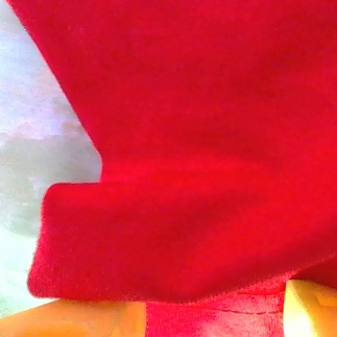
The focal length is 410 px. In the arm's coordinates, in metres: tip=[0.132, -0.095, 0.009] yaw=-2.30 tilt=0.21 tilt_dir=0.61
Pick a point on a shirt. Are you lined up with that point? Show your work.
Shirt: pixel (292, 53)
Spot straight below the gripper: (213, 274)
Error right in the picture ~ 0.013 m
Error up in the picture ~ 0.052 m
Picture right, in the arm's axes = (cos(yaw), sin(yaw)) = (cos(-2.30), sin(-2.30)) = (-0.666, -0.746)
Picture up, in the arm's axes = (-sin(yaw), cos(yaw)) = (0.746, -0.666)
Move = error right * picture right + error up * picture up = 0.013 * (-0.666, -0.746) + 0.052 * (0.746, -0.666) = (0.030, -0.044) m
Goal = tip + move = (0.132, -0.095) + (0.030, -0.044) = (0.162, -0.139) m
Distance to move = sqrt(0.030**2 + (-0.044)**2) = 0.053 m
Lined up (within 0.02 m)? 0.053 >= 0.02, so no
